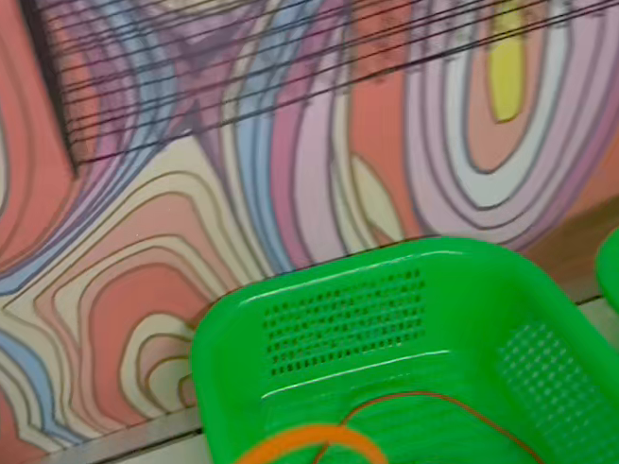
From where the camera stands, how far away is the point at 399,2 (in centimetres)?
45.2

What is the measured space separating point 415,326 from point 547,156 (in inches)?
6.52

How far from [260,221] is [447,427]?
0.21 metres

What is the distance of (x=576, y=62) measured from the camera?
547mm

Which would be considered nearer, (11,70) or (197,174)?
(11,70)

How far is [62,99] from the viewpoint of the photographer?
14.71 inches

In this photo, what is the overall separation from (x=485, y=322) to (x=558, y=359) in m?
0.07

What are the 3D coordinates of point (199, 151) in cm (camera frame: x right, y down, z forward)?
(-7.9, -5.4, 44.7)

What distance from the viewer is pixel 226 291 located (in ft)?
1.75

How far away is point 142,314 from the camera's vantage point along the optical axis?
504 mm

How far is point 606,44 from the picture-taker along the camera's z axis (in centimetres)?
54.9

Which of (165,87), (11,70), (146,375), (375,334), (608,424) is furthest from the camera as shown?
(375,334)

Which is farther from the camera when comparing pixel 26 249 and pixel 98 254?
pixel 98 254

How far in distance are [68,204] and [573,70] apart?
386 millimetres

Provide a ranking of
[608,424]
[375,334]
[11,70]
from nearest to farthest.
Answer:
1. [11,70]
2. [608,424]
3. [375,334]

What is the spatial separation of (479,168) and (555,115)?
0.06 meters

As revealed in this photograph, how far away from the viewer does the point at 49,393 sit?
0.51m

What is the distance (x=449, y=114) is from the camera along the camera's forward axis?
0.53 metres

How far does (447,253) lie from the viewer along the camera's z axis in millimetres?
563

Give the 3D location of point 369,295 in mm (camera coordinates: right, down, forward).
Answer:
(41, 48, 564)

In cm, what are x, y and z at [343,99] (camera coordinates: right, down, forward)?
(1.8, -8.9, 47.7)

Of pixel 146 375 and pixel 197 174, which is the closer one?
pixel 197 174

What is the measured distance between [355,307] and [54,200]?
0.27 meters
